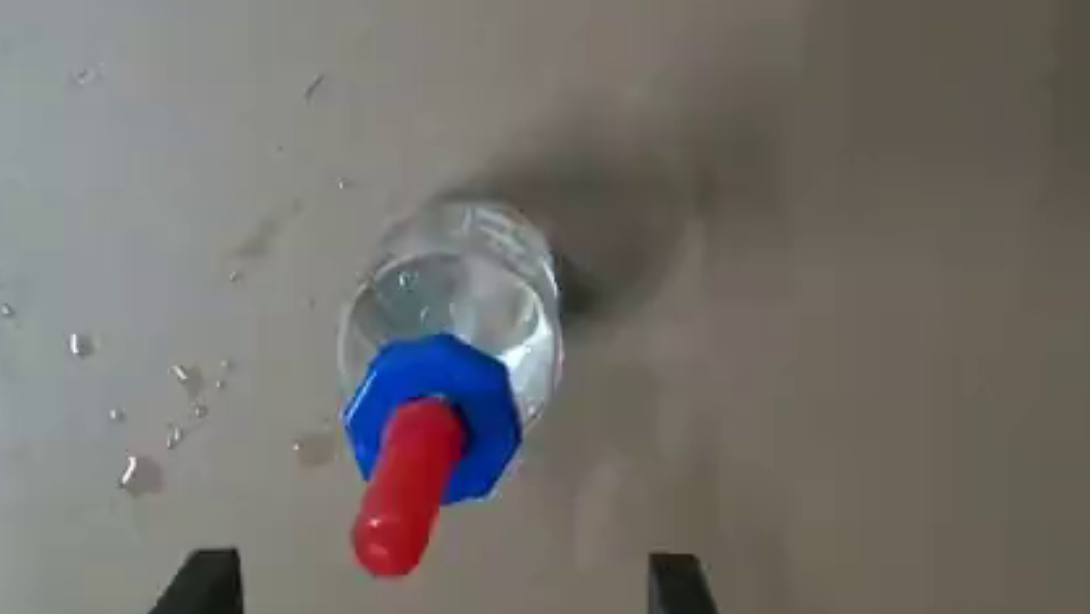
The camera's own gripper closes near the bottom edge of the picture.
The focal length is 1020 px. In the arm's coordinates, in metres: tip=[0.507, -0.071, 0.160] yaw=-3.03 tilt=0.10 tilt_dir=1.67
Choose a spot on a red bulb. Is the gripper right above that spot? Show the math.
Red bulb: pixel (424, 440)
Where the gripper would land: (460, 481)
Offset right in the picture ≈ -0.007 m
Offset up in the picture ≈ 0.008 m
Picture right, in the arm's axes = (cos(yaw), sin(yaw)) = (cos(-3.03), sin(-3.03)) = (-0.994, -0.111)
Picture up, in the arm's axes = (-sin(yaw), cos(yaw)) = (0.111, -0.994)
Move = offset right × picture right + offset up × picture up = -0.007 × (-0.994, -0.111) + 0.008 × (0.111, -0.994) = (0.008, -0.007) m
Goal = tip + move = (0.507, -0.071) + (0.008, -0.007) = (0.515, -0.078) m
Distance to move = √(0.008² + (-0.007)²) = 0.011 m
Lined up (within 0.02 m)? 0.011 < 0.02, so yes
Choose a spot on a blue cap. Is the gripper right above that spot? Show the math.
Blue cap: pixel (440, 367)
Where the gripper would land: (460, 481)
Offset right in the picture ≈ -0.004 m
Offset up in the picture ≈ 0.017 m
Picture right, in the arm's axes = (cos(yaw), sin(yaw)) = (cos(-3.03), sin(-3.03)) = (-0.994, -0.111)
Picture up, in the arm's axes = (-sin(yaw), cos(yaw)) = (0.111, -0.994)
Move = offset right × picture right + offset up × picture up = -0.004 × (-0.994, -0.111) + 0.017 × (0.111, -0.994) = (0.006, -0.016) m
Goal = tip + move = (0.507, -0.071) + (0.006, -0.016) = (0.513, -0.087) m
Distance to move = √(0.006² + (-0.016)²) = 0.017 m
Lined up (within 0.02 m)? 0.017 < 0.02, so yes
